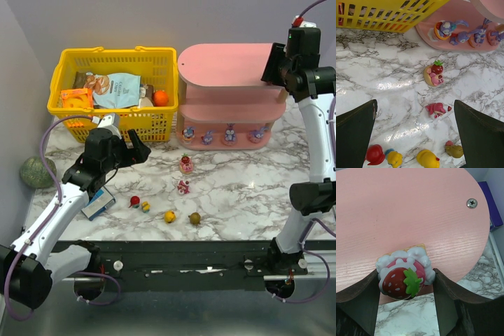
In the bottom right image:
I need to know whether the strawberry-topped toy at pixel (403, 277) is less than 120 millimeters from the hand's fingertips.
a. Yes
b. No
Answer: a.
